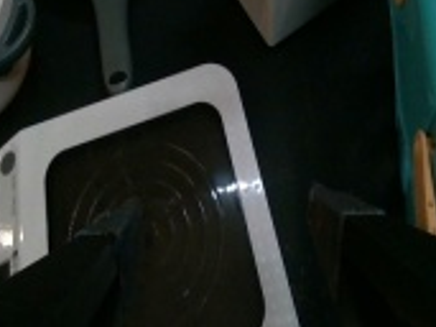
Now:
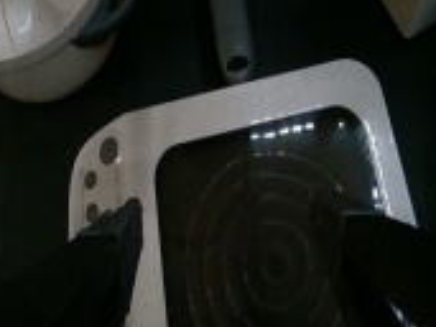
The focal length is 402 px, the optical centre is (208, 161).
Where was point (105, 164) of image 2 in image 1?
[5, 175]
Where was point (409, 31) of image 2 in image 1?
[271, 40]
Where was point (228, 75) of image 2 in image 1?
[110, 88]
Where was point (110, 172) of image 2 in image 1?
[8, 181]
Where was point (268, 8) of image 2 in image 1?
[156, 36]
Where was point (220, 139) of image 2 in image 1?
[102, 141]
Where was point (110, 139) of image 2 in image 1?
[10, 153]
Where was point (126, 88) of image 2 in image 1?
[33, 114]
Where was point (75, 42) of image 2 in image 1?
out of view
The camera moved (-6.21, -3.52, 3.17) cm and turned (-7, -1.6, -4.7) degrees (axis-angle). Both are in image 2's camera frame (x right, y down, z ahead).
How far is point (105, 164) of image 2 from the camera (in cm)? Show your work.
Same point in image 1: (5, 175)
Lens distortion: small
Without the rotation = (5, 175) rotated by (7, 1.6, 4.7) degrees = (19, 110)
Shift in x = 19 − 105 = -86 px
Pixels from centre = 19 − 208 = -189 px
Depth = (focal length × move right − pixels from centre × move ahead) ÷ shift = (402 × (-6.21) − (-189) × 3.17) ÷ (-86) = (-2496.42 − (-599.13)) ÷ (-86) = -1897.29 ÷ (-86) = 22.1 cm
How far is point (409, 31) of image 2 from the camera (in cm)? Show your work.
Same point in image 1: (271, 40)
Lens distortion: small, but non-square pixels can throw off triangulation
Depth by eye ≈ 23.7 cm
